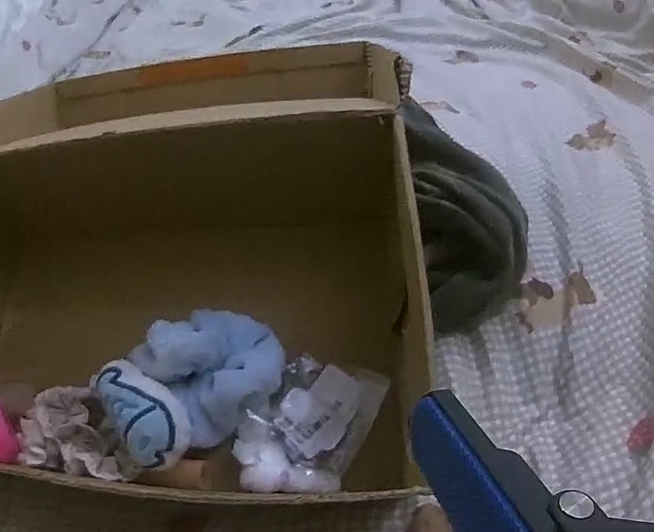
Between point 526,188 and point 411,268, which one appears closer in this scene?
point 411,268

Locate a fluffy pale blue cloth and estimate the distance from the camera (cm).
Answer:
(211, 364), 27.0 cm

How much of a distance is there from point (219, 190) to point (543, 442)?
0.824 ft

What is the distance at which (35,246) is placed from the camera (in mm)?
353

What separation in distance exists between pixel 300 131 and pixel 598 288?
0.241 metres

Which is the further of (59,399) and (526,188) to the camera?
(526,188)

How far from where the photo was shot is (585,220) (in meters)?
0.388

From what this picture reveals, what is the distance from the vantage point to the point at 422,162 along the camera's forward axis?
0.361 metres

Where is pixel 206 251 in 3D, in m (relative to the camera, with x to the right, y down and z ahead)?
(-0.081, -0.010, 0.347)

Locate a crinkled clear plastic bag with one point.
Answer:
(322,415)

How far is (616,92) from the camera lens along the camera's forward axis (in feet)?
1.843

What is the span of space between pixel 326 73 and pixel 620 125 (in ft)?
1.066

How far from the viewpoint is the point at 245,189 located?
1.030ft

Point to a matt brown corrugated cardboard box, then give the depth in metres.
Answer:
(169, 202), 0.324 metres

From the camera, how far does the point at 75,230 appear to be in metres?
0.345

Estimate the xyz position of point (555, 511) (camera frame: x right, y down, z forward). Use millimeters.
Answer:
(40, 39, 74)

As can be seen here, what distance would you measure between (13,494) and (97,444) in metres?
0.065

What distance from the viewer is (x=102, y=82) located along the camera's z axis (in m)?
0.421

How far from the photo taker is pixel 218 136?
0.272 metres

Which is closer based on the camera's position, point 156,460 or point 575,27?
point 156,460
